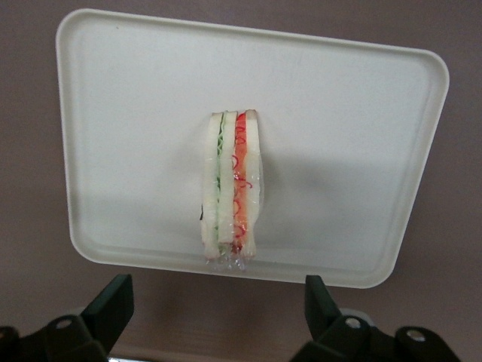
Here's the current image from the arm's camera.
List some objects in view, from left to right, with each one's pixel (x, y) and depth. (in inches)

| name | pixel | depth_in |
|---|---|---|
| wrapped sandwich | [233, 185] | 10.2 |
| white plastic tray | [347, 128] | 11.9 |

